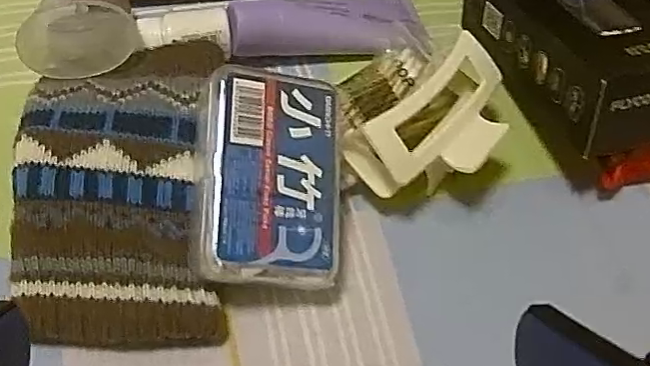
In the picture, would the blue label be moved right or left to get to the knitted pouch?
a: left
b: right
a: left
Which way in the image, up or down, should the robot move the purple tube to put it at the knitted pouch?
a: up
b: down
b: down
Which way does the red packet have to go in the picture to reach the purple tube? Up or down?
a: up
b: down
a: up
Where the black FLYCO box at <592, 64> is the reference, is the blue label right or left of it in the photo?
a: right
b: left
b: left
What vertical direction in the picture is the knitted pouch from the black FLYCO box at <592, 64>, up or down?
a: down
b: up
a: down
